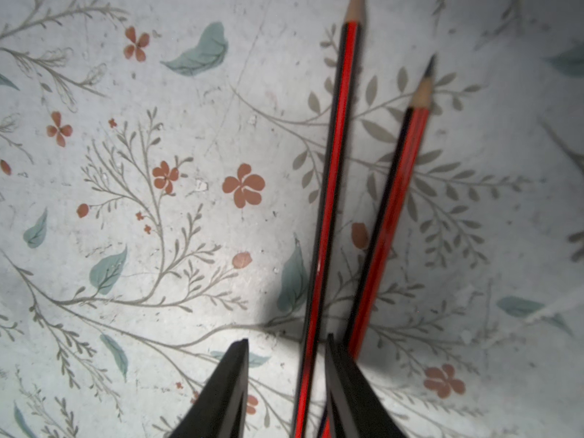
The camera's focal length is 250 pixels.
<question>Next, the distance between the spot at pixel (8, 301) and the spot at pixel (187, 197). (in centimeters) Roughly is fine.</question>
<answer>14 cm</answer>
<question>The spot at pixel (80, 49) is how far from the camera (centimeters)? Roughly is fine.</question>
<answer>10 cm</answer>
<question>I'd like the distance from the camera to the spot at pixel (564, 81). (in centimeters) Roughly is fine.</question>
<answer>7 cm</answer>
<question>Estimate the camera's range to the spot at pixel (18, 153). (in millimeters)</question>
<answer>120 mm</answer>
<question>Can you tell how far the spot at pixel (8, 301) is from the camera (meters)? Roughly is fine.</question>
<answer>0.14 m</answer>
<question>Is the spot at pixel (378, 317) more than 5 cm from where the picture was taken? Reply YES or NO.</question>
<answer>YES</answer>
